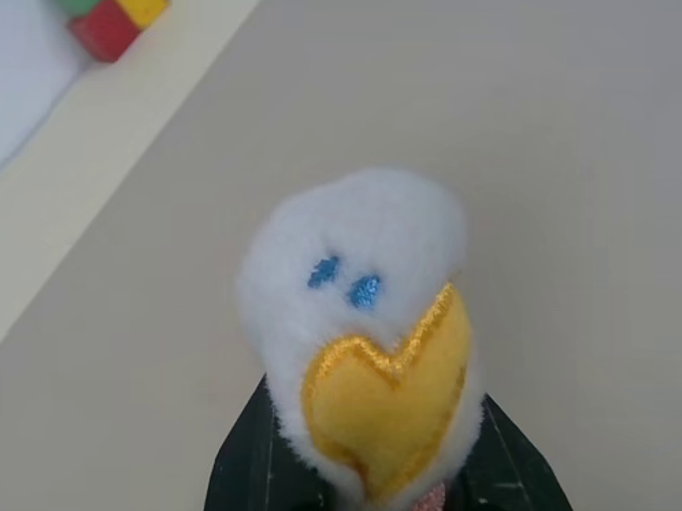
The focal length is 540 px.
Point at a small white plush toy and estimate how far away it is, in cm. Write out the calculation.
Pixel: (363, 313)
Edges: (272, 403), (478, 381)
Apparent span = √((478 - 272)² + (403 - 381)²) = 207 px
Physical span ≈ 2.6 cm
Depth = focal length × physical span / apparent span = 540 × 2.6 / 207 = 6.8 cm
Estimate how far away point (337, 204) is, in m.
0.078
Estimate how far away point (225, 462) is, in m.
0.069
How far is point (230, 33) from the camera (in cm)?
42.3
